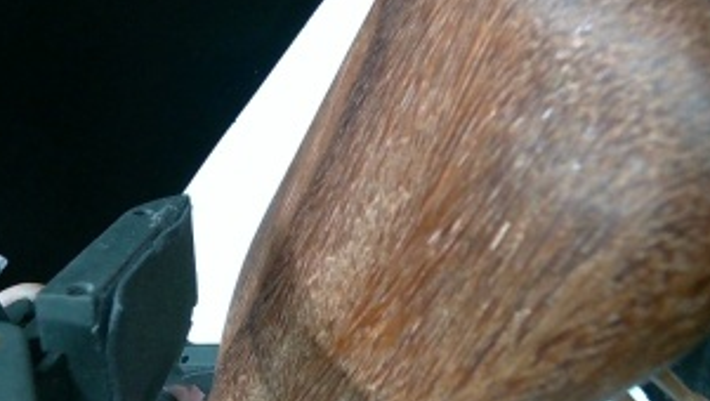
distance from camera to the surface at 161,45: 4 ft
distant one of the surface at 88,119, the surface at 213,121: The surface at 213,121
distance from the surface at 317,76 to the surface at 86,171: 3 ft
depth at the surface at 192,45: 4 ft
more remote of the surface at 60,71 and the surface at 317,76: The surface at 60,71
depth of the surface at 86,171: 4 ft
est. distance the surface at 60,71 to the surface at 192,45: 1 ft
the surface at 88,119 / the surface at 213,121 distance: 1 ft
